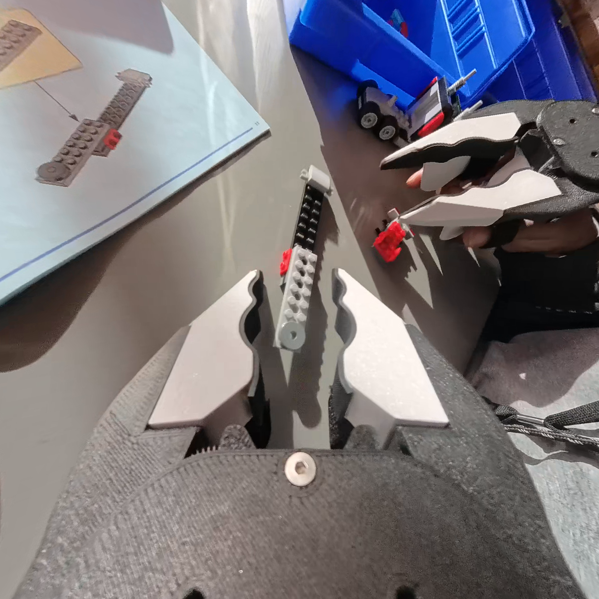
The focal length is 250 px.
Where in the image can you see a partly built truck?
[405, 107]

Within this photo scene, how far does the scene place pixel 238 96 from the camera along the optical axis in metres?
0.175

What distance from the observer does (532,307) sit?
0.268 meters

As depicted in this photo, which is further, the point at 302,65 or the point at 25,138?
the point at 302,65

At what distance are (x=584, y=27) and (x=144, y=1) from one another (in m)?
1.693

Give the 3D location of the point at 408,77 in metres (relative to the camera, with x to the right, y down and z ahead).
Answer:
(0.104, -0.210, 0.238)

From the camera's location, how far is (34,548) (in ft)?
0.288

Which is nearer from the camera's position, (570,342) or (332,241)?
(332,241)

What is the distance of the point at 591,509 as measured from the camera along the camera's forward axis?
13.8cm

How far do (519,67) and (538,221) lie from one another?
1.453 ft

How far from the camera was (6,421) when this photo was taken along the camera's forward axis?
0.298ft

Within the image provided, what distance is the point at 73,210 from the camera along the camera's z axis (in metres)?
0.112

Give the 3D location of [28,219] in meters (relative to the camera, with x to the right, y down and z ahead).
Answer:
(-0.111, -0.033, 0.103)

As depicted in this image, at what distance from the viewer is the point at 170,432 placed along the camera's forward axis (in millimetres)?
61

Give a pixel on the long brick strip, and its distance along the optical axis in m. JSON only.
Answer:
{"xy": [299, 279], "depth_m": 0.152}

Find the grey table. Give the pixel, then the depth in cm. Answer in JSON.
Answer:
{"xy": [162, 324], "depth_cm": 12.3}

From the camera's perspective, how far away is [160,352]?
8.2 centimetres

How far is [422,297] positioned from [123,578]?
0.251 metres

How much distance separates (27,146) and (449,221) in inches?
9.19

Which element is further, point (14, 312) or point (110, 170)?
point (110, 170)
